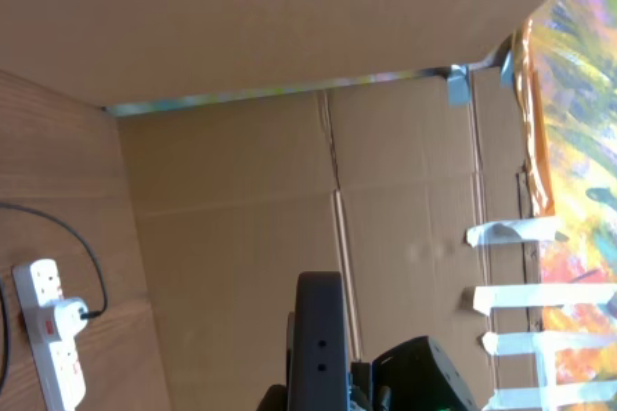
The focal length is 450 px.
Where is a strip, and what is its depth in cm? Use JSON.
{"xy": [533, 295], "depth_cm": 98.9}
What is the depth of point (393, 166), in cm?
94.2
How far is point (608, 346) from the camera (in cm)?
101.3
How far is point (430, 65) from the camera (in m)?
0.852
